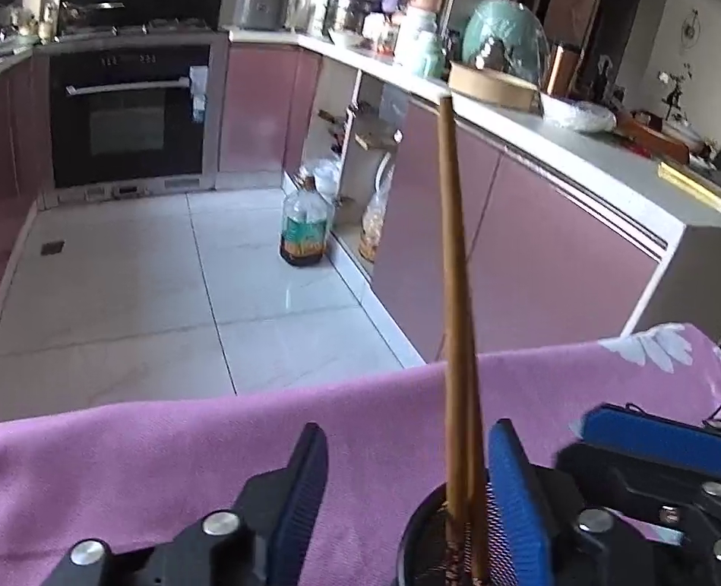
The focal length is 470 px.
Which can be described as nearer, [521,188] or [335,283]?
[521,188]

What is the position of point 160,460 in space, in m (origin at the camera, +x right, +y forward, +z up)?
(-0.100, 0.205, -0.080)

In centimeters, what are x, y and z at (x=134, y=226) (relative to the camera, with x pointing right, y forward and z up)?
(-94.5, 178.3, 28.0)

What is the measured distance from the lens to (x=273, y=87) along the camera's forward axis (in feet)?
6.268

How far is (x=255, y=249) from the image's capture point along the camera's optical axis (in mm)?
1765

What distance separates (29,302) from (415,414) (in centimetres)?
156.1

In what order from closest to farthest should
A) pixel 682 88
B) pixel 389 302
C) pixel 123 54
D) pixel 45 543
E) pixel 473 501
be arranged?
pixel 473 501 → pixel 45 543 → pixel 389 302 → pixel 123 54 → pixel 682 88

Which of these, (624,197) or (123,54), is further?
(123,54)

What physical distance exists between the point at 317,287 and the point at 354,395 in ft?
4.468

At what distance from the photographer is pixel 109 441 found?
8.17 inches

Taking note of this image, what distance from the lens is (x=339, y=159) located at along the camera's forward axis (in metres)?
1.702

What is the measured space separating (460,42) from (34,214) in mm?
1886

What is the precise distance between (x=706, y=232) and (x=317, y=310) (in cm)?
117.4

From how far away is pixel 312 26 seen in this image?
1.899 metres

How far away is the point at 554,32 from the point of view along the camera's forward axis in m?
2.848

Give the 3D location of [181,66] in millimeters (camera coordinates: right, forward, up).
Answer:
(-765, 1691, 942)

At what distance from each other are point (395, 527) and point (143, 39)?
199.4cm

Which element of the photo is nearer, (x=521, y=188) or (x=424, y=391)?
(x=424, y=391)

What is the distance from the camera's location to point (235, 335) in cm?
135.1

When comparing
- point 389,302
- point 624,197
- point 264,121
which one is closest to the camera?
point 624,197

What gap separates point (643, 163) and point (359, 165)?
3.193 ft

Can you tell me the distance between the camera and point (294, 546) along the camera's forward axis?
81 mm

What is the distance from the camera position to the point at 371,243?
1533mm
